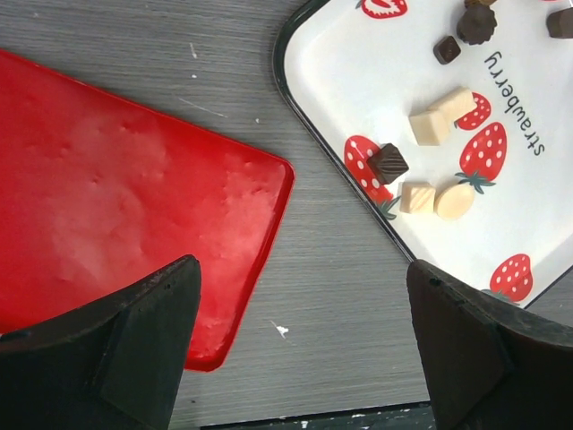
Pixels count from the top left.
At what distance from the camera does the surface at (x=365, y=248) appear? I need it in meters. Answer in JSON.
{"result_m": 0.351}
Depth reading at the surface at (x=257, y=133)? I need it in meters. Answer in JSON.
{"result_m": 0.308}
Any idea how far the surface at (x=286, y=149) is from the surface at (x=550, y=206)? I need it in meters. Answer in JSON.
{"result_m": 0.271}
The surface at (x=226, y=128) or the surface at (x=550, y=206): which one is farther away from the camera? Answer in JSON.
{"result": "surface at (x=550, y=206)"}
